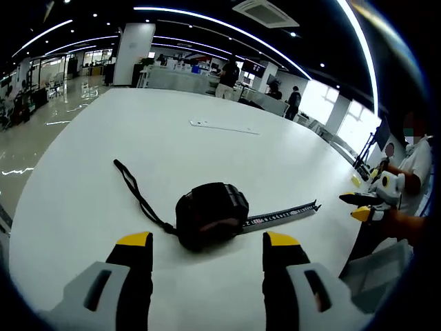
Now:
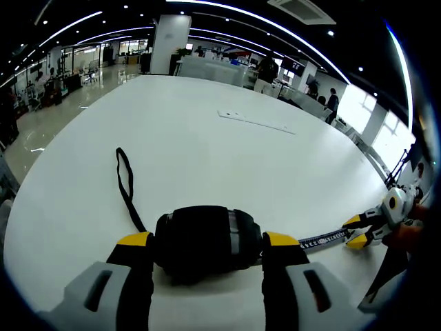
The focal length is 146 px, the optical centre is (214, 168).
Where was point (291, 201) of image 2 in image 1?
[261, 186]
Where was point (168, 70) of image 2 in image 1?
[131, 81]
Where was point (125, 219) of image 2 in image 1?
[138, 216]
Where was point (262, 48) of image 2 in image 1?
[224, 52]
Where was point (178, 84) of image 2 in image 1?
[148, 96]
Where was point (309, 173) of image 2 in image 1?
[273, 164]
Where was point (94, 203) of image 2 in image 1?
[106, 209]
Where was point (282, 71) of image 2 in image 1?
[243, 73]
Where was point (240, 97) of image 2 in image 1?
[205, 105]
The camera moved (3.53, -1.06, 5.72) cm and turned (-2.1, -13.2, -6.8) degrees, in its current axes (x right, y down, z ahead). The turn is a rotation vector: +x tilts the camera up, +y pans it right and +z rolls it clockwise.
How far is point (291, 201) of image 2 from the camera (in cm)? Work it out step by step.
Match in image 1: (261, 186)
Lens distortion: too large to triangulate
Estimated depth ≈ 22.1 cm
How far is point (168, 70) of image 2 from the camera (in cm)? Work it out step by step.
Match in image 1: (131, 81)
Lens distortion: too large to triangulate
Estimated depth ≈ 387.5 cm
